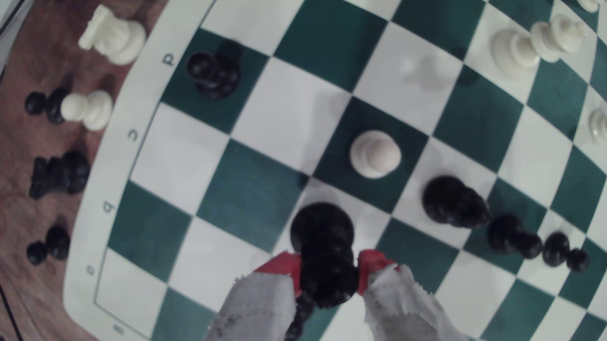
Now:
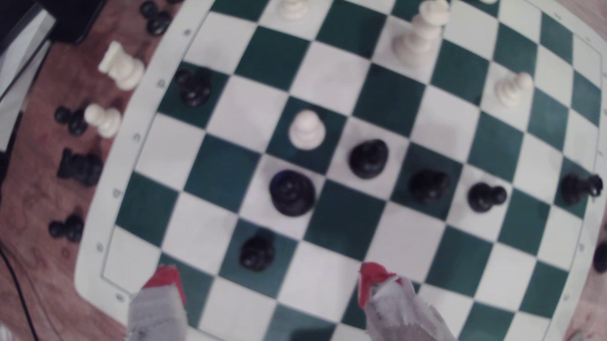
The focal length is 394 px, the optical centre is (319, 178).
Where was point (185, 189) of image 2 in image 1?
[199, 214]
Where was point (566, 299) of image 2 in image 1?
out of view
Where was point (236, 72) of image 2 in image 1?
[278, 54]
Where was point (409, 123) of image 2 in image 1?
[501, 154]
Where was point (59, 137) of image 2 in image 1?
[37, 123]
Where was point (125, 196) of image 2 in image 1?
[119, 212]
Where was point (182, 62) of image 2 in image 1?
[199, 29]
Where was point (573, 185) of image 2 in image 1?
out of view
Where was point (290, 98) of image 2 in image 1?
[353, 100]
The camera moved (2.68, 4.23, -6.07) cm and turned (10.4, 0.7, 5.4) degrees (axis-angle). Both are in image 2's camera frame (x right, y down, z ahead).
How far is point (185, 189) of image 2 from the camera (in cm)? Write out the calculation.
Same point in image 1: (199, 214)
Lens distortion: too large to triangulate
Depth ≈ 21.4 cm
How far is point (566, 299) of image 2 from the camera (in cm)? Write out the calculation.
Same point in image 1: out of view, so can't triangulate
Depth ≈ 21.2 cm
